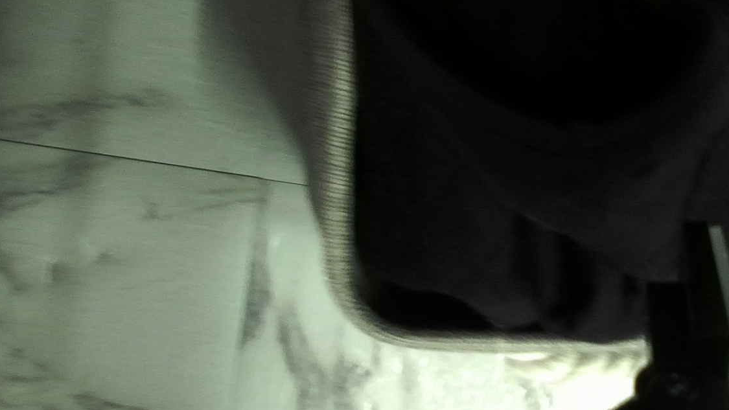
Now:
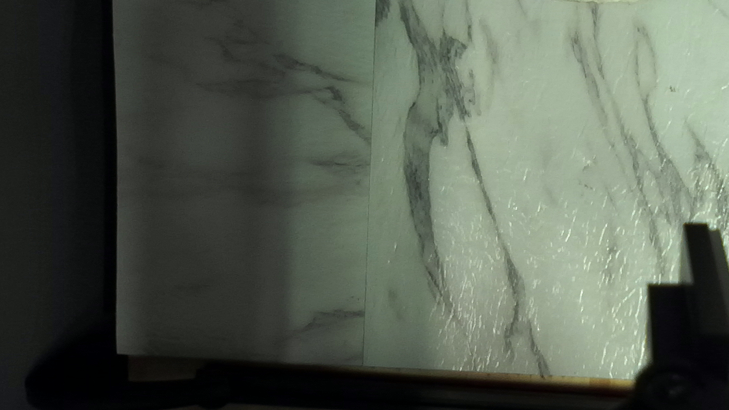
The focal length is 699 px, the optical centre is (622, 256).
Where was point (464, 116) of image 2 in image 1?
out of view
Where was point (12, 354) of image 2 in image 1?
out of view
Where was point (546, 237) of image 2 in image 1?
out of view
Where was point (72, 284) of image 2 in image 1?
out of view
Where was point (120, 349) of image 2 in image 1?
out of view
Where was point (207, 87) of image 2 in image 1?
out of view
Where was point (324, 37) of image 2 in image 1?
[156, 367]
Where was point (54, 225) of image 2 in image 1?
out of view
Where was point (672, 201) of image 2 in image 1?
out of view
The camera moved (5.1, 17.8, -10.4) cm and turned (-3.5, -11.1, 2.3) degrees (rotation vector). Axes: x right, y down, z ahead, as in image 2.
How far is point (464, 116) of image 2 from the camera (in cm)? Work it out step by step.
Match in image 1: out of view, so can't triangulate
Depth ≈ 47.0 cm
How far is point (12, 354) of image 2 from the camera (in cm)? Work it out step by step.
Match in image 1: out of view, so can't triangulate
Depth ≈ 41.9 cm
